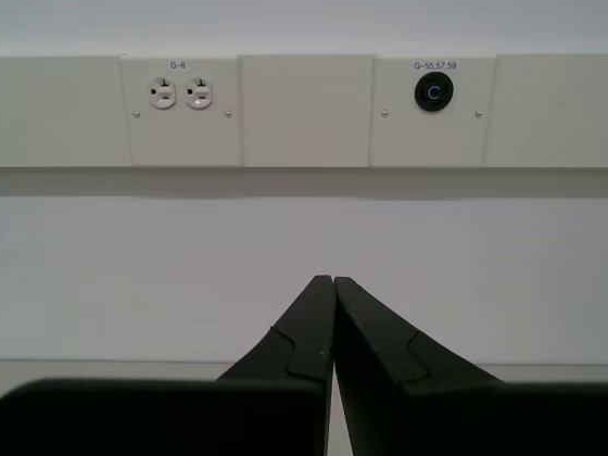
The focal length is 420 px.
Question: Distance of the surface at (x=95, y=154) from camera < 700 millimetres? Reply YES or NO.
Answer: YES

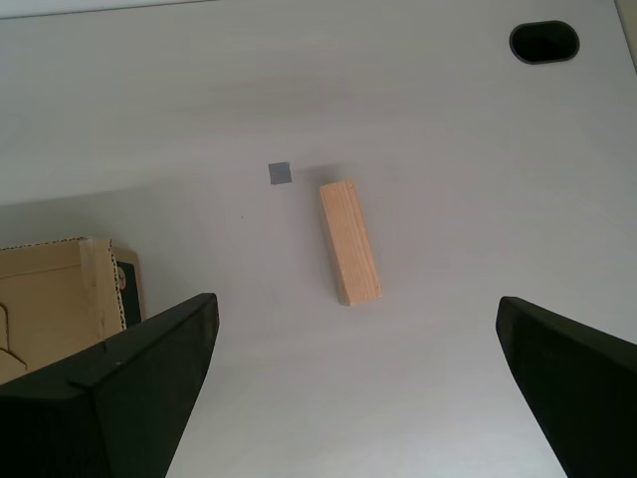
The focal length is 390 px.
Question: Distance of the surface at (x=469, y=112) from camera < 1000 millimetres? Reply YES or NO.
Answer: YES

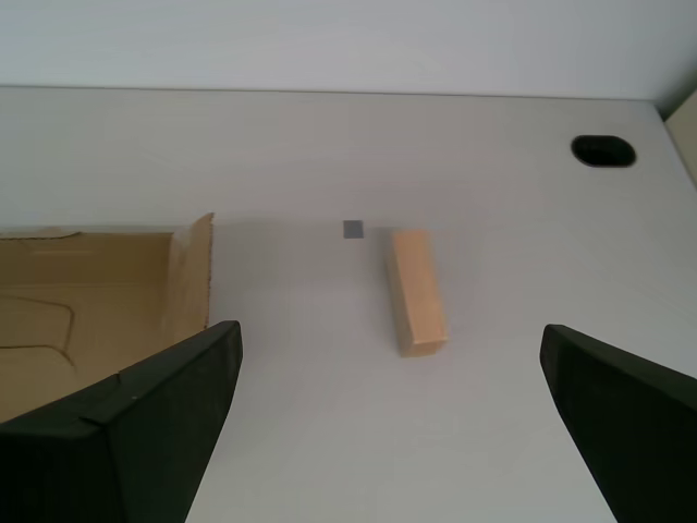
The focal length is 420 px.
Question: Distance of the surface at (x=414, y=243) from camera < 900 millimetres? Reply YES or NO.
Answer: YES

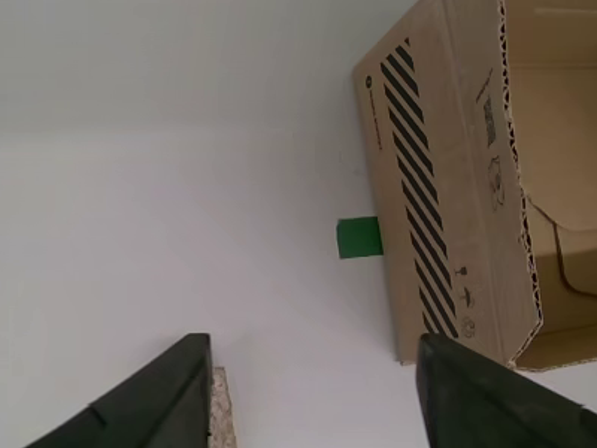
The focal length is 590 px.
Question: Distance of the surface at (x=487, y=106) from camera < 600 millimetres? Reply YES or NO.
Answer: YES

